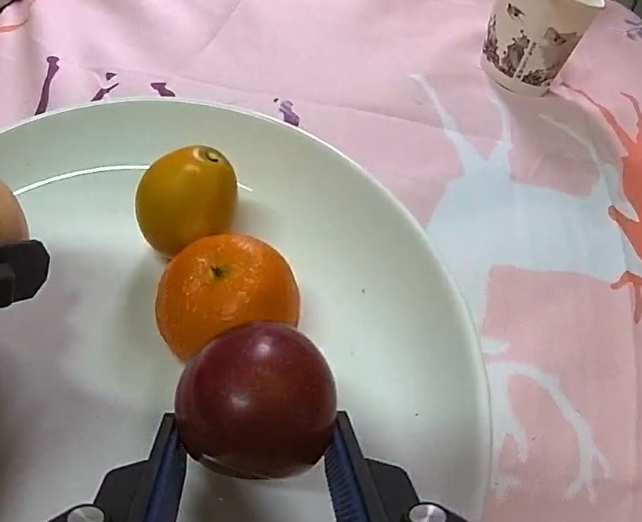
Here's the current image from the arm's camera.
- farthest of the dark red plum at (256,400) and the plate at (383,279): plate
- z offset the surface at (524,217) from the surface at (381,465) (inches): 4.9
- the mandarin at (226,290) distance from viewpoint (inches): 5.3
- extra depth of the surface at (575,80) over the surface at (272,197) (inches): 4.7
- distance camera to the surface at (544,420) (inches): 6.2
